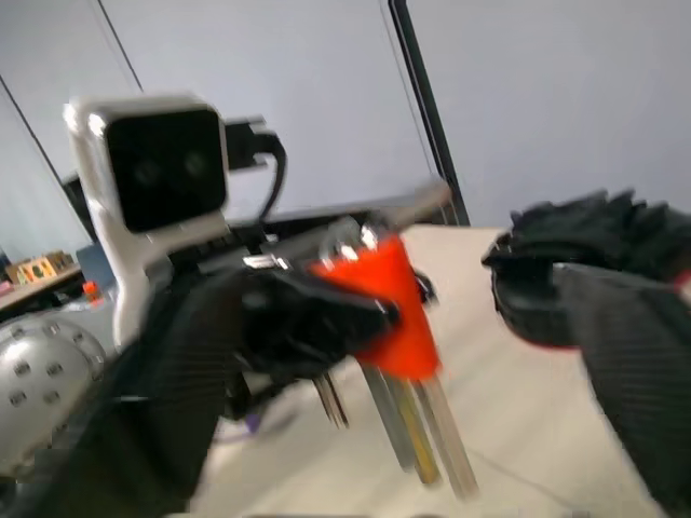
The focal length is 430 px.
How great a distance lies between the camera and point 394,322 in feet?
0.329

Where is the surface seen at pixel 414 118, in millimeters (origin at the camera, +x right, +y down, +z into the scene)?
(175, -333, 1013)

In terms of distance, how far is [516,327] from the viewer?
1.369 feet

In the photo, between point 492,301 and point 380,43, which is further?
point 380,43

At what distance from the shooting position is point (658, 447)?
6.9cm

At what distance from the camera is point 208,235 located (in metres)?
0.162

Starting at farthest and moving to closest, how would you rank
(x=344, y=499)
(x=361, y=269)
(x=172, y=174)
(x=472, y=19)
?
(x=472, y=19), (x=344, y=499), (x=172, y=174), (x=361, y=269)

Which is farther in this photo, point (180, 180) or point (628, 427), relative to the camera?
point (180, 180)

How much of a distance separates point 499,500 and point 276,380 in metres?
0.204

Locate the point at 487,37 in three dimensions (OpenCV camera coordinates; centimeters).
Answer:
(27.8, -41.7, 79.9)

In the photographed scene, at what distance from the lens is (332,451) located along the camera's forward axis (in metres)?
0.369

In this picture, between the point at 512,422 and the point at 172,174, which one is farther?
the point at 512,422

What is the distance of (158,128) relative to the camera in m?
0.139

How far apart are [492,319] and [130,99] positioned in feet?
1.391

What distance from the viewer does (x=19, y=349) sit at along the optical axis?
0.182m

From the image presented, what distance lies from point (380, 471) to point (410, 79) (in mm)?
869

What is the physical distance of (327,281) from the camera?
0.110 meters

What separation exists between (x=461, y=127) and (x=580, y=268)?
88.9 cm

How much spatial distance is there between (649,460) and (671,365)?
0.68 inches

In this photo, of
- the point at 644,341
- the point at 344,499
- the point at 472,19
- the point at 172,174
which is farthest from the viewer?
the point at 472,19

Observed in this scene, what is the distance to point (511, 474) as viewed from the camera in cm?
28.5

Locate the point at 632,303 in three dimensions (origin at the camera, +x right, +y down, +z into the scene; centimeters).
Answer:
(5.1, 0.8, 7.4)

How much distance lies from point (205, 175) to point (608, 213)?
446 mm
